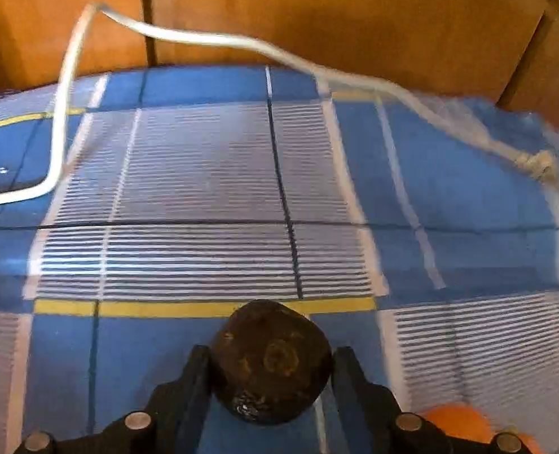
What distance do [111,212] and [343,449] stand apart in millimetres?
162

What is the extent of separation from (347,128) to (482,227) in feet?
0.378

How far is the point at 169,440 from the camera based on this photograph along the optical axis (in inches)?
2.45

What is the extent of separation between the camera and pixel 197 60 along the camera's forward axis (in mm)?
274

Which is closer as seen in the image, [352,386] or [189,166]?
[352,386]

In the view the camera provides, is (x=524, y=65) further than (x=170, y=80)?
Yes

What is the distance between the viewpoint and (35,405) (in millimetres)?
105

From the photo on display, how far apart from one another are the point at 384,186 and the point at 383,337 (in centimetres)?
10.0

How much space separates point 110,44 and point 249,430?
30.9cm

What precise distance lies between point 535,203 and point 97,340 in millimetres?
290

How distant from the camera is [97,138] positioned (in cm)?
20.5

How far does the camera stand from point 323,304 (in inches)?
6.28

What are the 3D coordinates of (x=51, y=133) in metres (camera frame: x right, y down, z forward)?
(-0.161, -0.071, 0.202)

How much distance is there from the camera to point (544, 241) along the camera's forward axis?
204 millimetres

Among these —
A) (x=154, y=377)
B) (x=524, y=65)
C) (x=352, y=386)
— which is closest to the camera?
(x=352, y=386)

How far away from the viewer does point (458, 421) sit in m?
0.106

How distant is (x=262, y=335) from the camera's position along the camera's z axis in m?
0.102

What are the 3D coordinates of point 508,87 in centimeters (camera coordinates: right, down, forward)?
(27.3, -17.6, 32.6)

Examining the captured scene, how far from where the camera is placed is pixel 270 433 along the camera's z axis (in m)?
0.121

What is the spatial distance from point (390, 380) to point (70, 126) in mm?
255

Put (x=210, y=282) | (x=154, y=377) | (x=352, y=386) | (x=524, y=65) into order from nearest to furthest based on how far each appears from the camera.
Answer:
(x=352, y=386), (x=154, y=377), (x=210, y=282), (x=524, y=65)

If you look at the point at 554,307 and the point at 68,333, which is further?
the point at 554,307

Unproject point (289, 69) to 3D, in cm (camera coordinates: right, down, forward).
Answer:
(0.9, -12.7, 25.9)
